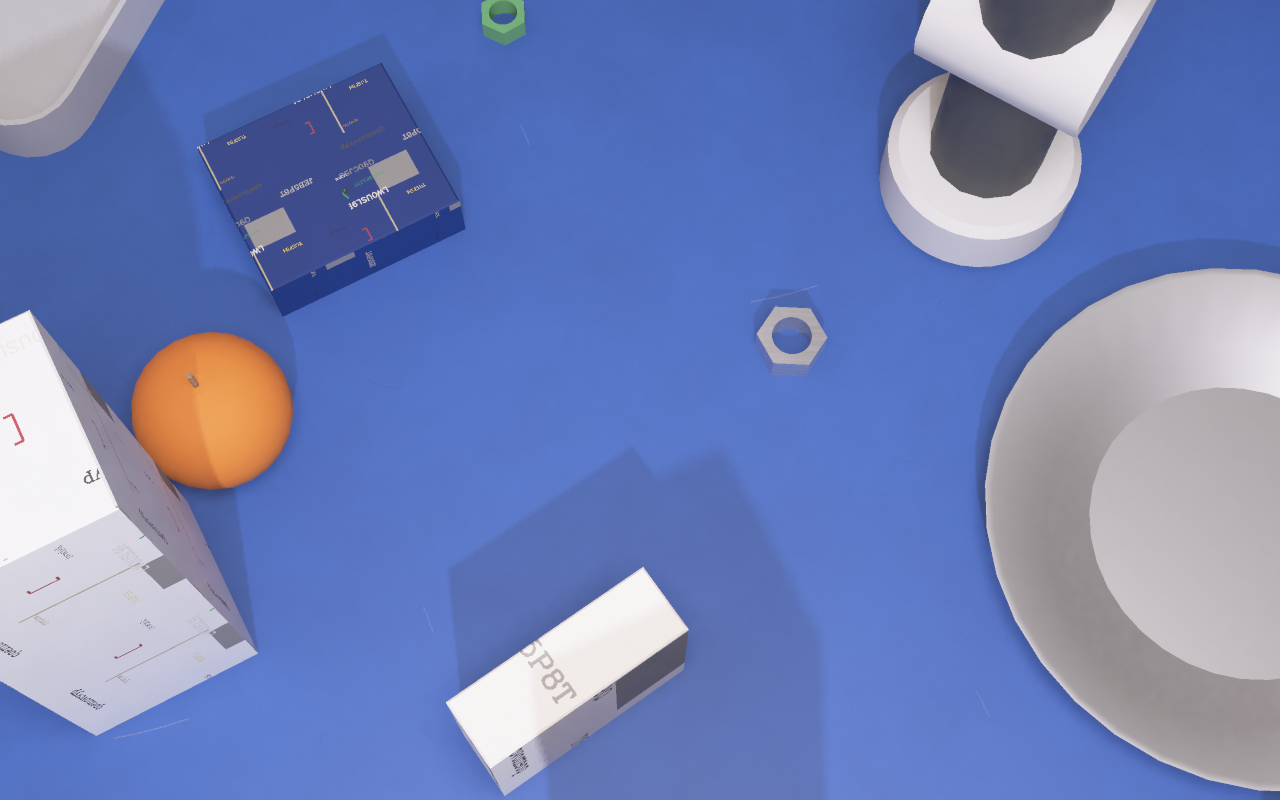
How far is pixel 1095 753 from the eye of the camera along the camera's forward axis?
2.227 feet

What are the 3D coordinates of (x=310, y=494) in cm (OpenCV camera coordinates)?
(-13.6, 3.9, 71.5)

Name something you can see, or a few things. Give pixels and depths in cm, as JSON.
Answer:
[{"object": "box", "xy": [333, 188], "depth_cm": 73.2}]

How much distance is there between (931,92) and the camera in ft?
2.434

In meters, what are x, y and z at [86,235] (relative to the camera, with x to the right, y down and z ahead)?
(-0.241, -0.072, 0.756)

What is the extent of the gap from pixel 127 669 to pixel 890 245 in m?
0.361

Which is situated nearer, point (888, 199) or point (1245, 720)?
point (1245, 720)

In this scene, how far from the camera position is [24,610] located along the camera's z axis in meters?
0.535

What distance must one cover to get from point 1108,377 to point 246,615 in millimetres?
367

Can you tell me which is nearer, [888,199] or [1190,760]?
[1190,760]

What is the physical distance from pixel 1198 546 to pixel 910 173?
0.193m

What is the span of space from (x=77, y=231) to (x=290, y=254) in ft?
0.350

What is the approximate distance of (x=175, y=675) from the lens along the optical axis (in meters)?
0.663

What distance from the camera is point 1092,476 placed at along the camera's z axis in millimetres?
714

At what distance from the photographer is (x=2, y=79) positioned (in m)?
0.779

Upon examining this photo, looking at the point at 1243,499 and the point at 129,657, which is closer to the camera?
the point at 129,657

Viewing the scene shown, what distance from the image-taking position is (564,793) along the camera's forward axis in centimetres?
67.3

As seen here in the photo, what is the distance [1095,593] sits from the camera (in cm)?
69.4
